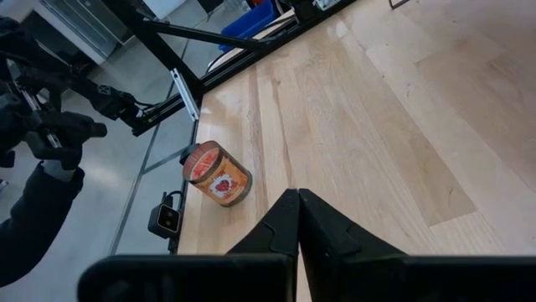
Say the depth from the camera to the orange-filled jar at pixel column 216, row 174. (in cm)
The orange-filled jar at pixel column 216, row 174 sits about 40.9 centimetres away.
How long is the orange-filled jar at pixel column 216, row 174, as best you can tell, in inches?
Probably 4.5 inches.
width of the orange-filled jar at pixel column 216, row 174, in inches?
Around 2.8 inches, I'd say.
